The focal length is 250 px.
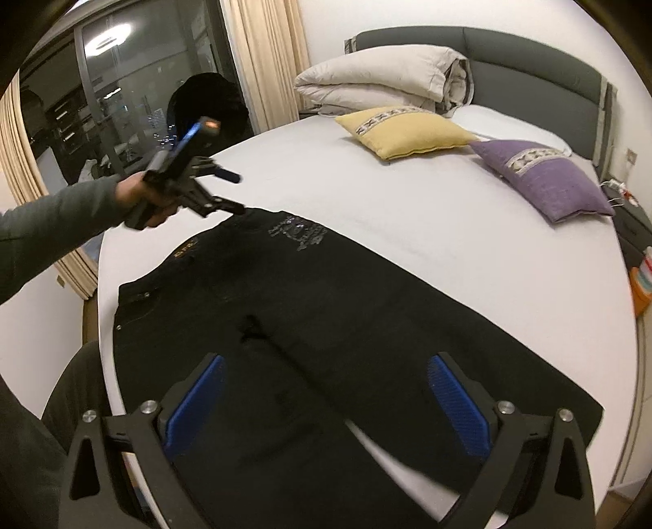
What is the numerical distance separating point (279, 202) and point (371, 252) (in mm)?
333

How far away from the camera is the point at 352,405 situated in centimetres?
25.4

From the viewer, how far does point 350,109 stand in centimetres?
105.9

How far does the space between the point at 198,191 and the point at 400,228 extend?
1.247 ft

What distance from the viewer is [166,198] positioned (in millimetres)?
321

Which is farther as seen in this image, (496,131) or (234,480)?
(496,131)

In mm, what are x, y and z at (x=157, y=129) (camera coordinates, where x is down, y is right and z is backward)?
(-1588, -1702, -1777)

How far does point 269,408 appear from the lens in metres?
0.264

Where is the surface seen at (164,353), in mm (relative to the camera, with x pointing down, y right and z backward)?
(103, -242, -318)

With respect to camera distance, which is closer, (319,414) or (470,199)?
(319,414)

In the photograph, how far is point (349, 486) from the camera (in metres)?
0.200

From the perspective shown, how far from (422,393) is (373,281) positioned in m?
0.167

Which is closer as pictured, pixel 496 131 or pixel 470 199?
pixel 470 199

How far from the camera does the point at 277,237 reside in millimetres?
442

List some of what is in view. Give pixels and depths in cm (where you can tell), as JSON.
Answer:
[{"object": "purple cushion", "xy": [542, 179]}, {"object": "yellow cushion", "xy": [404, 130], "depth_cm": 66.7}, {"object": "grey sleeve", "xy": [53, 232]}, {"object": "black pants", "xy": [310, 326], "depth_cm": 32.0}, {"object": "white bed", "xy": [448, 244], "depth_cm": 44.4}]

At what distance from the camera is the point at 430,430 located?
21.8 cm

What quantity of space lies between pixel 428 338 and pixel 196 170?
38.9cm

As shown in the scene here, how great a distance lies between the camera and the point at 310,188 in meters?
0.642
